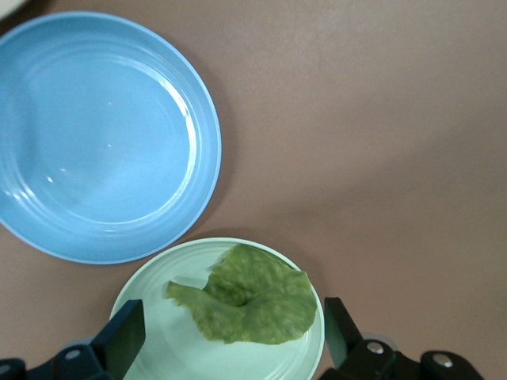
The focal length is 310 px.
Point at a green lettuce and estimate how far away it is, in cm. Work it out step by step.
Position in the image: (257, 300)
Edges: (166, 292), (313, 295)
Size in the image = sqrt((313 - 166)^2 + (295 - 292)^2) = 147 px
Real size ≈ 13.4 cm
Depth = focal length * real size / size in the image = 310 * 13.4 / 147 = 28.3 cm
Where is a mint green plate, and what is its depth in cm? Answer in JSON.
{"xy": [175, 352], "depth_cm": 30.1}
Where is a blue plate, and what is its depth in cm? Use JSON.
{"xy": [112, 146], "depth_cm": 26.5}
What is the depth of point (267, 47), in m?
0.267
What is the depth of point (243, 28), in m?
0.263
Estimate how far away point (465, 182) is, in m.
0.304
